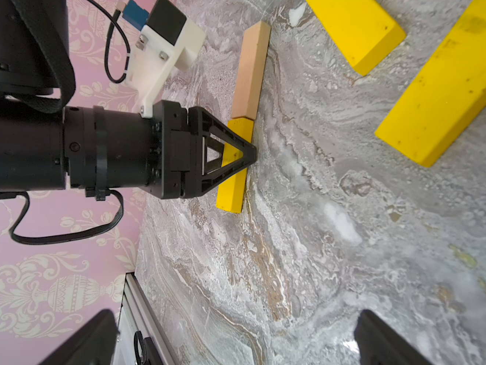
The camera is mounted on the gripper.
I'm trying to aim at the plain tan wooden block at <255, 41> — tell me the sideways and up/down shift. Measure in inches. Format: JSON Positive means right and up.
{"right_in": 0.8, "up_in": 3.8}
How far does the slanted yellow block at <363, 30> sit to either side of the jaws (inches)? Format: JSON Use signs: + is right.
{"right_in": 3.2}
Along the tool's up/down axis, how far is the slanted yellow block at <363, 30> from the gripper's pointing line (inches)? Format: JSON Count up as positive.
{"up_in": 3.9}
